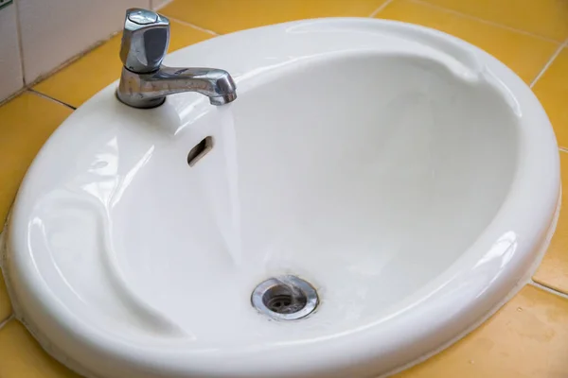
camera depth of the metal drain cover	1.26 metres
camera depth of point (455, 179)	1.27 metres
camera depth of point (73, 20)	1.28 metres
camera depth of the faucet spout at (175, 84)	1.14 metres
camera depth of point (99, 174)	1.10 metres
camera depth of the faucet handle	1.12 metres
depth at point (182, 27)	1.41 metres
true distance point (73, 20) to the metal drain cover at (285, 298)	0.37 metres
